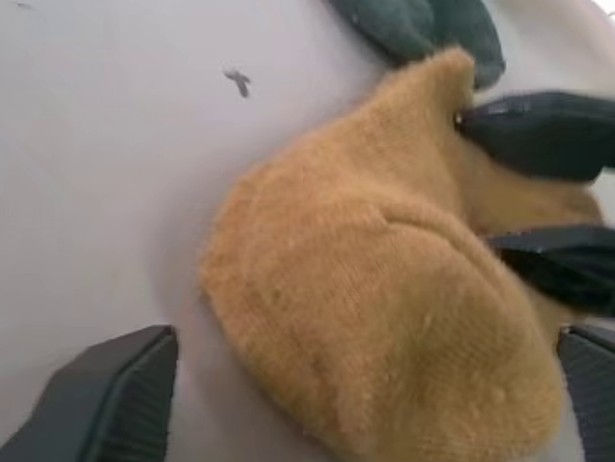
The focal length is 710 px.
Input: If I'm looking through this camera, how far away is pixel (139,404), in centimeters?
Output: Approx. 8.4 centimeters
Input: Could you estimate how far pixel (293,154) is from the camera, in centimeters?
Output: Approx. 14.9 centimeters
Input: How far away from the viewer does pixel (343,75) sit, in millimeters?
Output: Approx. 219 millimeters
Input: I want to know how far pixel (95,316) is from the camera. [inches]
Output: Approx. 4.1 inches
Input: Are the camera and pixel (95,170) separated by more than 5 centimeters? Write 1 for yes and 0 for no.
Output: 1
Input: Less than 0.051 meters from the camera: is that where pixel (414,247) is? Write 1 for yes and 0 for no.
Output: 0
